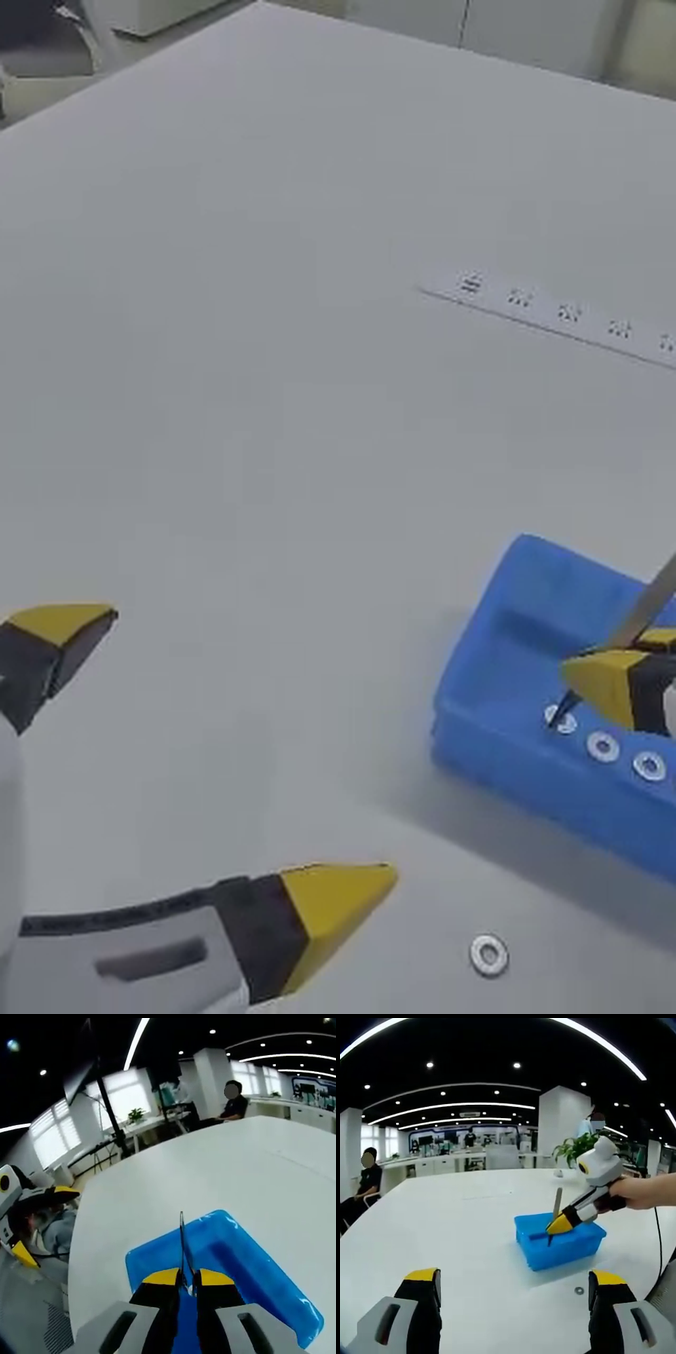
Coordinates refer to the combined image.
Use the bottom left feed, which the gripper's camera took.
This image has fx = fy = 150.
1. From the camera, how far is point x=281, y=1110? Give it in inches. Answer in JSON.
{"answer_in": 95.2}
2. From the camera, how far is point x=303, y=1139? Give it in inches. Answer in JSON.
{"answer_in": 14.6}
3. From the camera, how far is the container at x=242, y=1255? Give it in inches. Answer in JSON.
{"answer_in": 5.0}
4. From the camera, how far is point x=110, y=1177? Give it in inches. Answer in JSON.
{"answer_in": 21.1}
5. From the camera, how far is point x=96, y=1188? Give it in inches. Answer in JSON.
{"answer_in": 19.3}
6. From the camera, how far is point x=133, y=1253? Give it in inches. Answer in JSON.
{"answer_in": 5.7}
